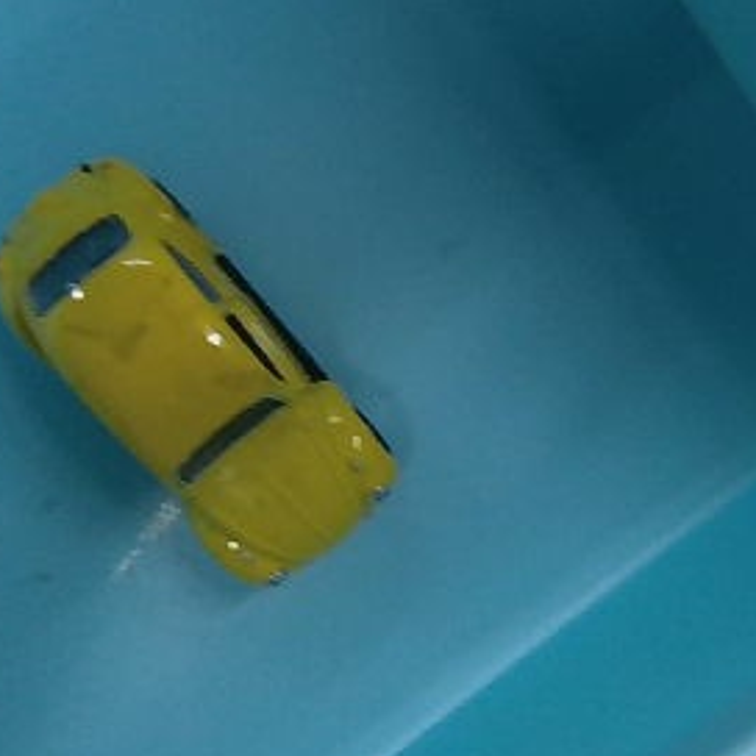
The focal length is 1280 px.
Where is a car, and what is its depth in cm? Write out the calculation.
Pixel: (109, 284)
Edge pixels: (36, 197), (338, 542)
Size in the image = √((338 - 36)² + (542 - 197)²) = 459 px
True size ≈ 10.5 cm
Depth = focal length × true size / size in the image = 1280 × 10.5 / 459 = 29.3 cm
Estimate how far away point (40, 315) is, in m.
0.279
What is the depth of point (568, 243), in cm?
31.6
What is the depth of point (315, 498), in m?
0.300
